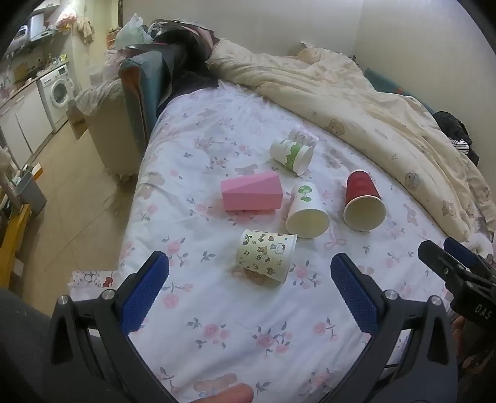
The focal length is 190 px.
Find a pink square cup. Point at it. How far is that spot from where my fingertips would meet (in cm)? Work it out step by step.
Where the fingertips would meet: at (248, 248), depth ~ 13.1 cm
Pink square cup: at (252, 193), depth ~ 29.7 cm
Forward = object depth - fingertip depth = 29.7 - 13.1 = 16.6 cm
Right of the fingertips ~ 0.5 cm
Down from the fingertips ~ -4.4 cm
Total distance = sqrt(forward**2 + right**2 + down**2) = sqrt(16.6**2 + 0.5**2 + (-4.4)**2) = 17.2 cm
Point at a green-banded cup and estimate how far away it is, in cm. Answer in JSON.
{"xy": [292, 156], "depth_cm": 38.2}
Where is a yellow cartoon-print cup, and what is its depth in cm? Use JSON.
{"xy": [266, 258], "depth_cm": 22.5}
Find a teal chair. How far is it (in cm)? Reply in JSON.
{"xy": [146, 81], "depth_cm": 36.8}
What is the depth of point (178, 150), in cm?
39.7
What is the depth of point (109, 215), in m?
0.792
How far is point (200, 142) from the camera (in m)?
0.436
